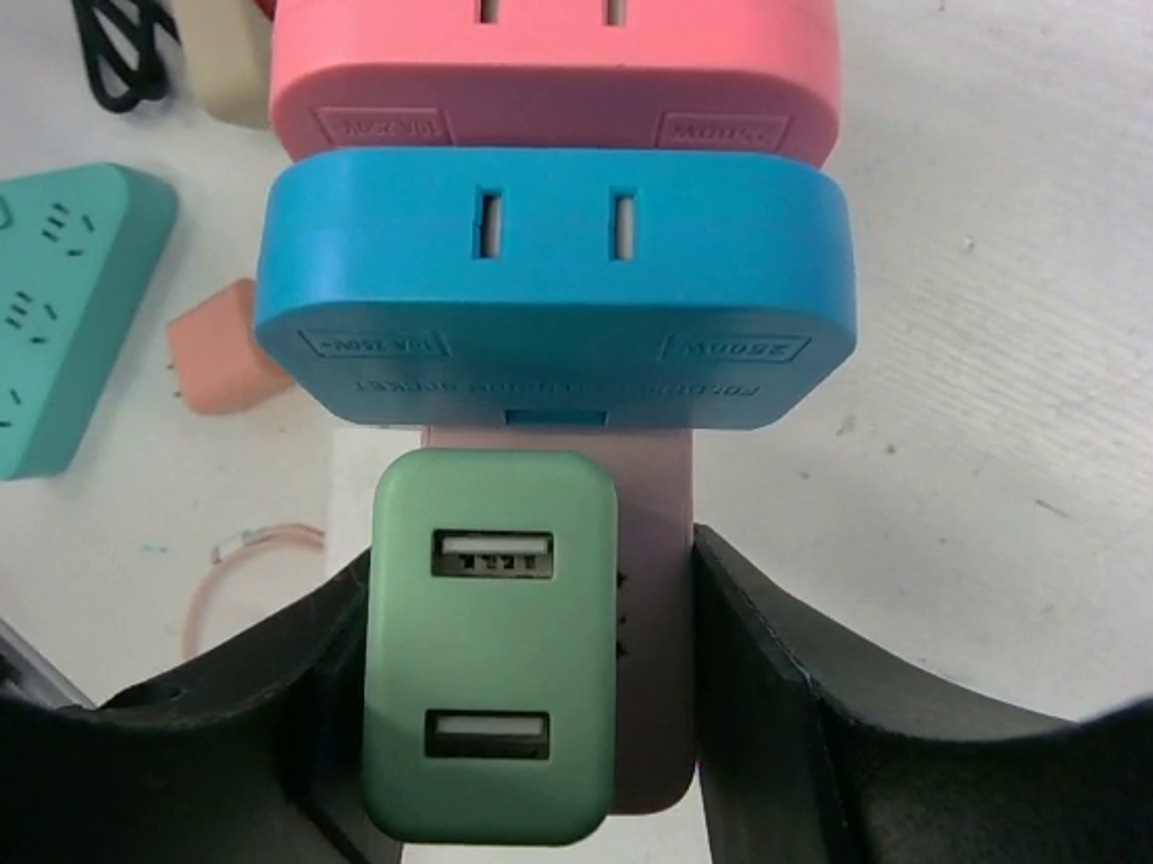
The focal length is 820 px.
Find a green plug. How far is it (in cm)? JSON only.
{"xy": [485, 673], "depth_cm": 8.9}
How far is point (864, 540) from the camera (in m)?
0.26
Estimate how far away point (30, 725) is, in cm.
4.2
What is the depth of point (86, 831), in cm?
4.8
